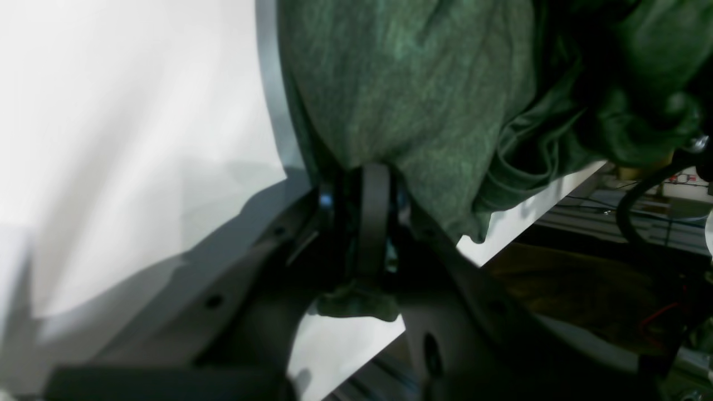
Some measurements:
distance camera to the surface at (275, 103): 105 millimetres
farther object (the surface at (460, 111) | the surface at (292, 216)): The surface at (460, 111)
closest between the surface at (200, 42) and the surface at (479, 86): The surface at (200, 42)
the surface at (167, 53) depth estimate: 83 millimetres
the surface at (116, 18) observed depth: 74 millimetres
